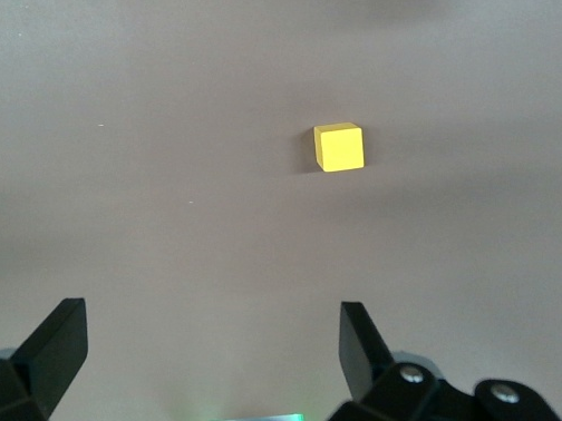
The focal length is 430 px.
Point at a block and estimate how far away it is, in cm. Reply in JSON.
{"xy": [339, 146], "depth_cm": 51.1}
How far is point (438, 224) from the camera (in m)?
0.590
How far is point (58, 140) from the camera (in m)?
0.552
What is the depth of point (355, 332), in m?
0.127
